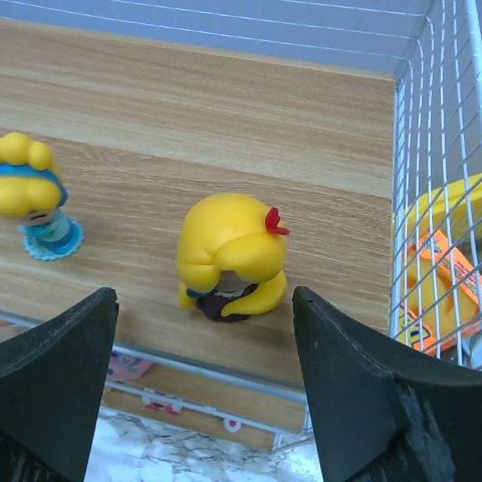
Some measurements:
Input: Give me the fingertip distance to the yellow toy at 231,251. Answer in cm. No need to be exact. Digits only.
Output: 4
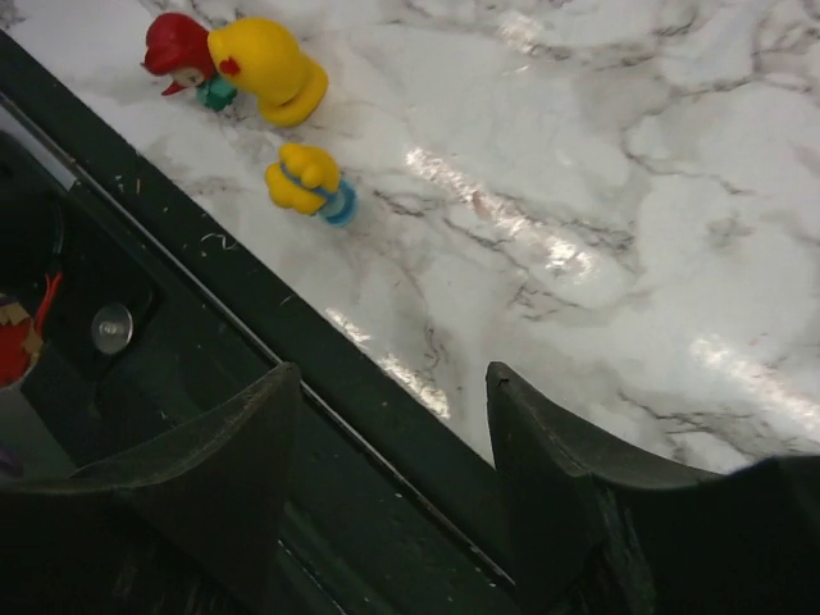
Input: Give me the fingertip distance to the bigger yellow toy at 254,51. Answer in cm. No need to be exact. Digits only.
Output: 17
